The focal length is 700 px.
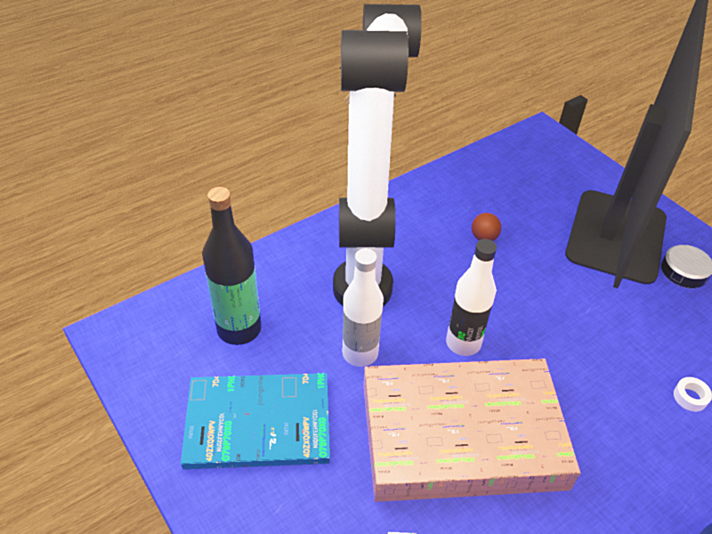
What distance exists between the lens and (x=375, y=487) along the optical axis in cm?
97.6

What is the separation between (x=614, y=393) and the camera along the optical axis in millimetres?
1129

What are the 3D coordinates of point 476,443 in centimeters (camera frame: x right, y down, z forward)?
(17.2, 25.1, 100.0)

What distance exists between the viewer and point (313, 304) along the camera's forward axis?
1235 mm

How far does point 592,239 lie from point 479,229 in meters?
0.227

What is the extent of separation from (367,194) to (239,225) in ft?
4.888

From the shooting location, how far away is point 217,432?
104.2 cm

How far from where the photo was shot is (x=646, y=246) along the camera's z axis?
4.409 ft

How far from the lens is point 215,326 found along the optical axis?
1171 mm

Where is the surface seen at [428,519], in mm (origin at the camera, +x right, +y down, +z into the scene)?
(101, 352, 980)

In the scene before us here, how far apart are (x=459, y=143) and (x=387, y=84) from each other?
6.405 ft

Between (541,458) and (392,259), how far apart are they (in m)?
0.474

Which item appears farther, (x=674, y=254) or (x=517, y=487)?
(x=674, y=254)

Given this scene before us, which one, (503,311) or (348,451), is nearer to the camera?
(348,451)

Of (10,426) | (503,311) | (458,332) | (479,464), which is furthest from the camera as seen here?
(10,426)

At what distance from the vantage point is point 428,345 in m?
1.182

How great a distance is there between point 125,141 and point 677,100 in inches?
88.07

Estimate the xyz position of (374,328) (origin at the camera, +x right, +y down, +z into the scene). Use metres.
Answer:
(0.028, 0.095, 1.084)

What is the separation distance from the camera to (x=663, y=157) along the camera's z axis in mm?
1023

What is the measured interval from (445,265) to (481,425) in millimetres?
371

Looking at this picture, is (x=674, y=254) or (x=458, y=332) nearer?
(x=458, y=332)

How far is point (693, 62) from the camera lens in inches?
40.31

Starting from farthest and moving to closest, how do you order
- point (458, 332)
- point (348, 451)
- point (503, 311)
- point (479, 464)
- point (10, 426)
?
point (10, 426) → point (503, 311) → point (458, 332) → point (348, 451) → point (479, 464)
